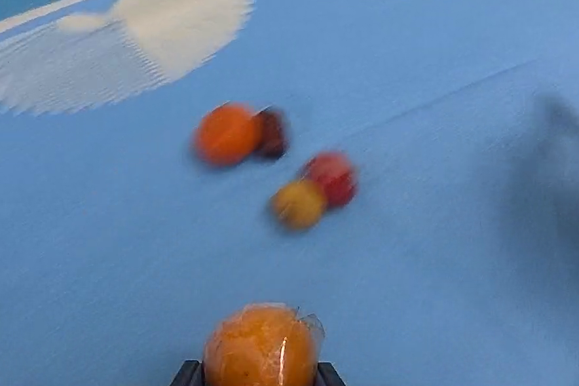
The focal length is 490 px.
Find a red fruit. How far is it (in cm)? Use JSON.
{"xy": [331, 170], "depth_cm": 26.0}
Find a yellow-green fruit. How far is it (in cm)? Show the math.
Location: (298, 206)
Endpoints: (282, 222), (317, 186)
Size in the image = √((317 − 282)² + (222 − 186)²) = 50 px
Physical size ≈ 2.7 cm
Depth = focal length × physical size ÷ size in the image = 490 × 2.7 ÷ 50 = 26.5 cm
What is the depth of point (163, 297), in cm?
24.4
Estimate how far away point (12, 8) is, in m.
0.351
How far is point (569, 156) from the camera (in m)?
0.290
